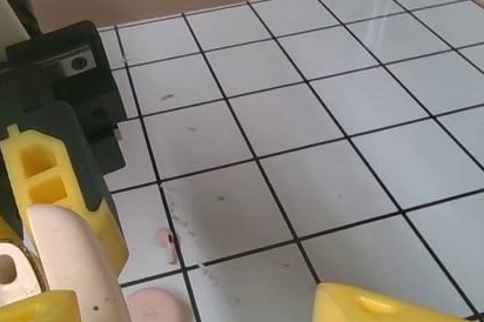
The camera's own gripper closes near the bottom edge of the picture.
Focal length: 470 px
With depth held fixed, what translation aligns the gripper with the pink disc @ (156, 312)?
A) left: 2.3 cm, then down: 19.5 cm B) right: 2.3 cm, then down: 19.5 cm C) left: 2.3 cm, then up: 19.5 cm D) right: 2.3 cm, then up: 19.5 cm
A
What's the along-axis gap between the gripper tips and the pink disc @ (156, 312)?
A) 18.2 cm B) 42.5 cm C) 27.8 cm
A
